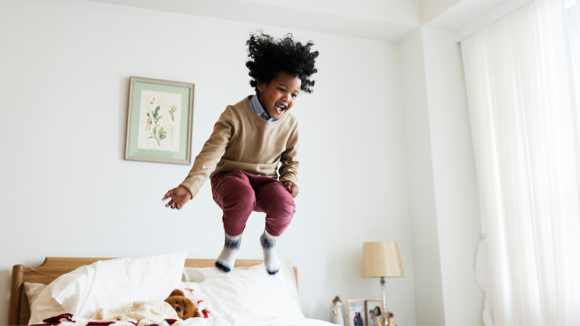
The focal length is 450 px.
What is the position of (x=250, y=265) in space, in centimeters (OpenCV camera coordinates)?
(-27, 71, 311)

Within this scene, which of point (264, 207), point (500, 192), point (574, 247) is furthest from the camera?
point (500, 192)

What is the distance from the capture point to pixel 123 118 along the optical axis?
3.10m

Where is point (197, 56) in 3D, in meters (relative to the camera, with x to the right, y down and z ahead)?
(-0.69, -0.79, 3.34)

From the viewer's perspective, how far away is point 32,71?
296 centimetres

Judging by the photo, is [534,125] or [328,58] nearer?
[534,125]

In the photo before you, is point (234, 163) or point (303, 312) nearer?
point (234, 163)

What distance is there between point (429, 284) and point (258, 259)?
1308 millimetres

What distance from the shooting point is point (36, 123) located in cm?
291

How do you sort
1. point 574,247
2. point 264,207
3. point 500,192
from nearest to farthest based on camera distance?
point 264,207, point 574,247, point 500,192

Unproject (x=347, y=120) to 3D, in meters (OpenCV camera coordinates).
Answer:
(0.47, -0.34, 3.66)

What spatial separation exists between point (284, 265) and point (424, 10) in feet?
7.46

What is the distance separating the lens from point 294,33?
3615 mm

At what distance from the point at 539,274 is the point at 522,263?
5.1 inches

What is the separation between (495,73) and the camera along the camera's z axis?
3.29m

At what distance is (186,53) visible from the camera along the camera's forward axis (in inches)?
131

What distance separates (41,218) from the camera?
282cm

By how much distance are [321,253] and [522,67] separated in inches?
75.7

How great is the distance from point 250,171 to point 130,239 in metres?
1.99

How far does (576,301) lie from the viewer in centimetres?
265

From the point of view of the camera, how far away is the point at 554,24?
9.55 feet

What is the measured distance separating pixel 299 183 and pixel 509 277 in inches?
63.1

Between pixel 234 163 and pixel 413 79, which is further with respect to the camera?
pixel 413 79
